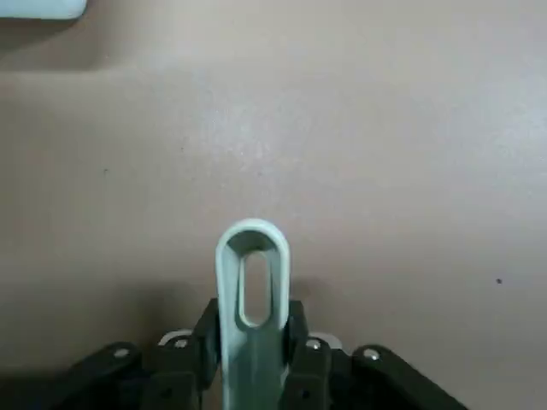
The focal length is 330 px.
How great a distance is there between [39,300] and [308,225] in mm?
197

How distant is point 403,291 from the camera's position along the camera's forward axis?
219 millimetres

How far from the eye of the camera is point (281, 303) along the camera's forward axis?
0.13m

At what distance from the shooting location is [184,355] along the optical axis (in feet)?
0.33

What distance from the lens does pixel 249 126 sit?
0.24 m

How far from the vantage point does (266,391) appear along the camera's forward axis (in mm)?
139

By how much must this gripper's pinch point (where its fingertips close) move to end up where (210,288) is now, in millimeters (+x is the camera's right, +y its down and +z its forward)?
(-36, 3, 70)

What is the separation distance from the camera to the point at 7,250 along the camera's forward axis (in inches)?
9.33

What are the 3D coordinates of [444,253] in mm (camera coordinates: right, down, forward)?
(113, 29, 220)

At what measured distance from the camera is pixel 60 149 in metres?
0.24

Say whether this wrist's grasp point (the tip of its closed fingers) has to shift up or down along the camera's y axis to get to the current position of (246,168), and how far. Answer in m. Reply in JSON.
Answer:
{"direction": "up", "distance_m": 0.079}

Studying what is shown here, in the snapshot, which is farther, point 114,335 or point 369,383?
point 114,335

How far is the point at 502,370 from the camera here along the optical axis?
0.689ft

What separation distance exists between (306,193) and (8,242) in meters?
0.22

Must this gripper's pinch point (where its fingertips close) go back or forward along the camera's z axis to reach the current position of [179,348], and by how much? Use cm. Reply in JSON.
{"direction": "back", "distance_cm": 5.1}

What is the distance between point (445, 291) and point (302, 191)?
0.12 metres

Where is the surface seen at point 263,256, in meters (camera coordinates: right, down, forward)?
(-0.008, 0.031, 0.222)

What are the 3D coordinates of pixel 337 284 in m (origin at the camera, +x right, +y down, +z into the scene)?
(0.042, 0.050, 0.222)

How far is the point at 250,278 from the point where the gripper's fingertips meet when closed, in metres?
0.07

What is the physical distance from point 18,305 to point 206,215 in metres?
0.15

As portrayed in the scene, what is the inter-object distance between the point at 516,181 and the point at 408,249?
8.7 cm

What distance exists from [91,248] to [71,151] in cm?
7.4

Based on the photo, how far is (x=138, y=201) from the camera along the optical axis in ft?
0.77
